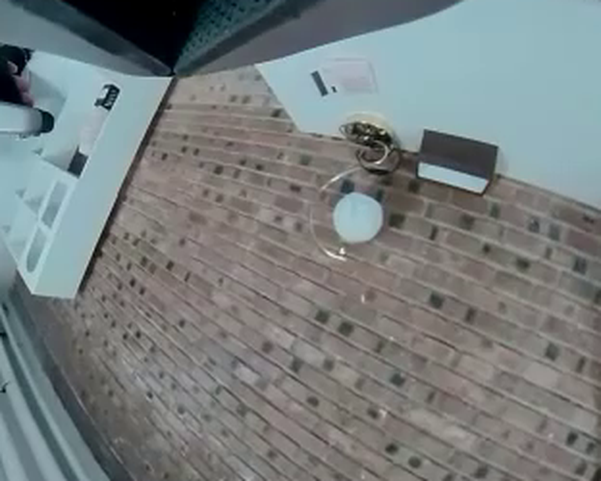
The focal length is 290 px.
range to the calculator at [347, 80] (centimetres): 70.6
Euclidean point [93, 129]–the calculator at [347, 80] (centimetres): 121.9
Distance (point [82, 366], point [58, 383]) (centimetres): 31.7
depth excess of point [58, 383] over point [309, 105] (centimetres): 36.0
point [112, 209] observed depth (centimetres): 138.8
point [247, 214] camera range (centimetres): 110.9
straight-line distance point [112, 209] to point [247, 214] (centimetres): 88.7
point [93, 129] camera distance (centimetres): 112.6
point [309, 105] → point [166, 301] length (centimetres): 94.4
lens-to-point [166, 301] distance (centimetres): 113.6
